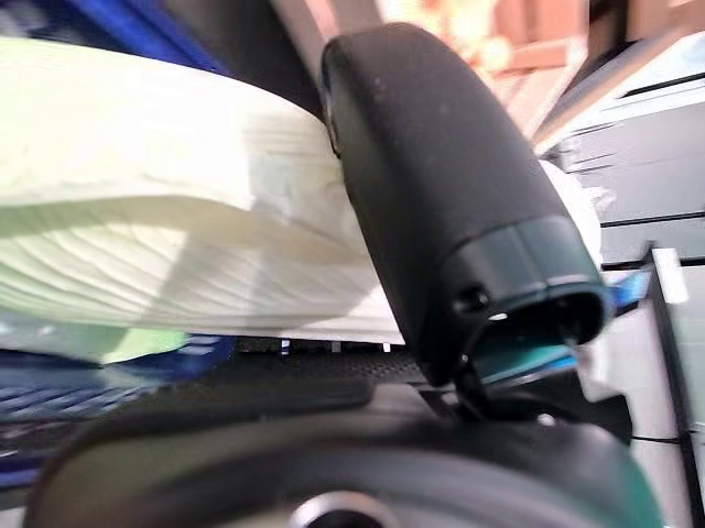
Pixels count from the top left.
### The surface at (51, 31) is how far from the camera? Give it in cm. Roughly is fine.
23 cm

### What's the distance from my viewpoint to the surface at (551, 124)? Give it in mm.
506 mm

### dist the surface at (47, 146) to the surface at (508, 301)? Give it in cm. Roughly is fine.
11 cm

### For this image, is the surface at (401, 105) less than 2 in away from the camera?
No

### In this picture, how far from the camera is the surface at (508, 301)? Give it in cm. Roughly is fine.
5 cm

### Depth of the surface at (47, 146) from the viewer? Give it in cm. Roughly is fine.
9 cm

